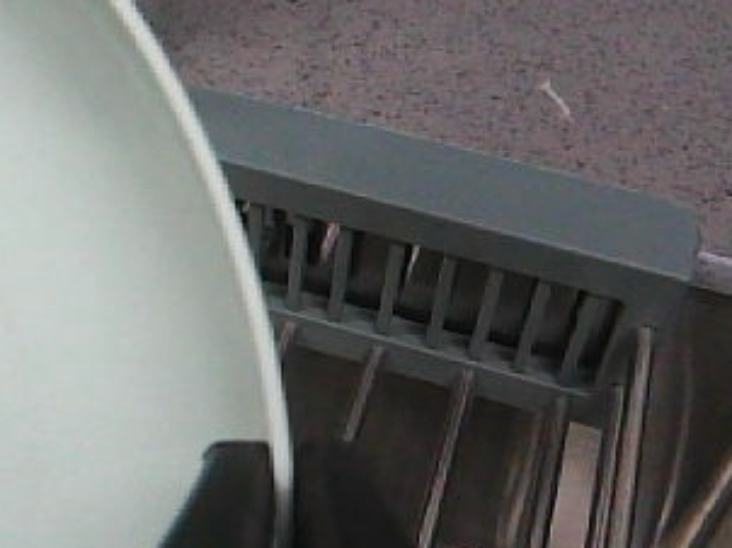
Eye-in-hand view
Q: Quick one: depth of the point at (265, 333)? Round it.
A: 12 cm
Q: What depth does the camera see the point at (236, 481) at? Round it.
A: 11 cm
Q: please estimate depth for the point at (294, 498)
Round it.
A: 11 cm
Q: Could you tell me how far apart the point at (534, 418) and the point at (119, 73) really are? Round it.
A: 29 cm
Q: what depth is the point at (534, 418) at
Round it.
A: 41 cm
Q: Give me the range from the camera to the point at (110, 299). Round it.
A: 15 cm
Q: Based on this photo, what's the distance between the point at (236, 481) and the point at (265, 333)? Round it.
A: 2 cm
Q: How far does the point at (214, 166) lie from the point of view of this shot? Round it.
A: 12 cm
